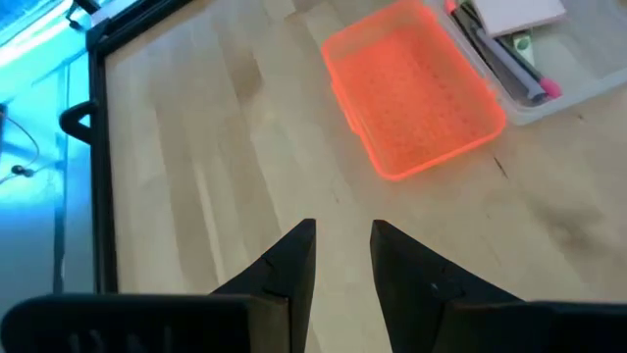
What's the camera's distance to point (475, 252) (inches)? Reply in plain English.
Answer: The distance from the camera to point (475, 252) is 11.7 inches.
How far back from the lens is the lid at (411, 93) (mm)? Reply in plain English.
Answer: From the lens, the lid at (411, 93) is about 374 millimeters away.
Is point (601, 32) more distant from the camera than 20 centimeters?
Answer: Yes.
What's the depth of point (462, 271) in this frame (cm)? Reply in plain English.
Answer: From where the picture was taken, point (462, 271) is about 6.8 centimeters away.
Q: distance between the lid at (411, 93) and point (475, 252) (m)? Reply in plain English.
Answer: A string stretched from the lid at (411, 93) to point (475, 252) would measure 0.190 meters.
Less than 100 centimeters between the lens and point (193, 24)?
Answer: Yes.
